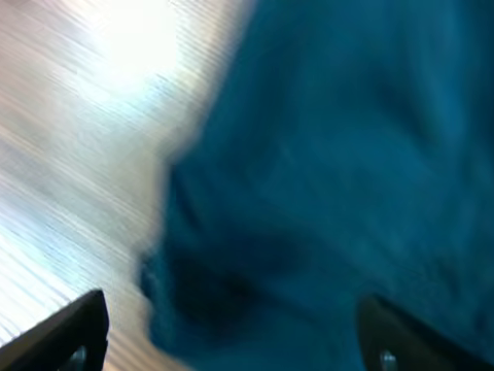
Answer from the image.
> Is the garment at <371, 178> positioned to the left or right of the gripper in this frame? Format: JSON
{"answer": "right"}
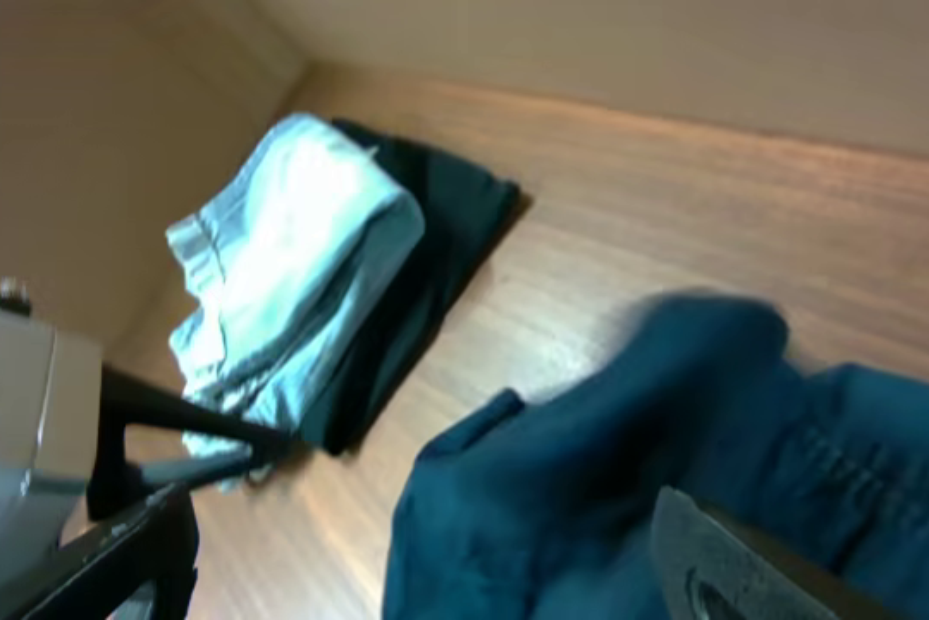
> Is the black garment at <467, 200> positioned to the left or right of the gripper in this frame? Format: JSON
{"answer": "right"}
